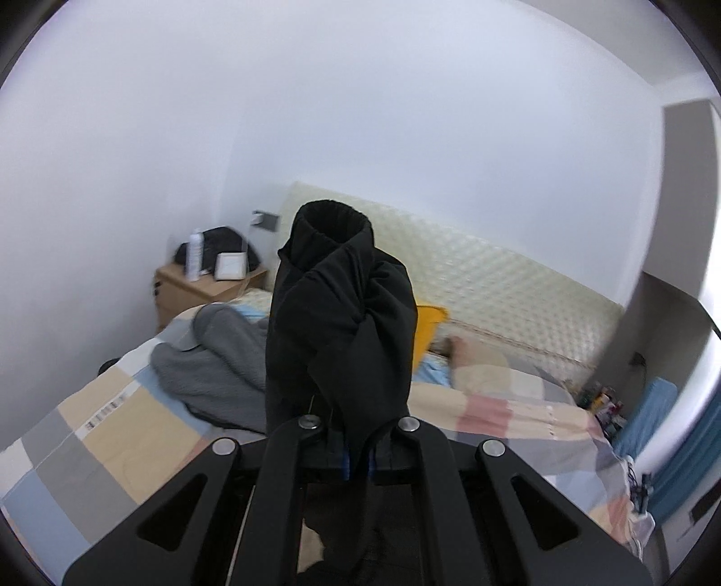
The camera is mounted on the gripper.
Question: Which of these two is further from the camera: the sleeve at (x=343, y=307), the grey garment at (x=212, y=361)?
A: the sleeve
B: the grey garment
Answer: B

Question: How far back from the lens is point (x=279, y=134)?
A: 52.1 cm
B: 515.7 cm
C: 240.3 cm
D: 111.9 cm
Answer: D

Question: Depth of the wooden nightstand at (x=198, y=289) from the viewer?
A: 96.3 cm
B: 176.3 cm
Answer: A

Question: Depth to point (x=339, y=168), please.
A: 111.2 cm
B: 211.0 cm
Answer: A

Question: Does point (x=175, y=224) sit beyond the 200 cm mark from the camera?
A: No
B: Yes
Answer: A

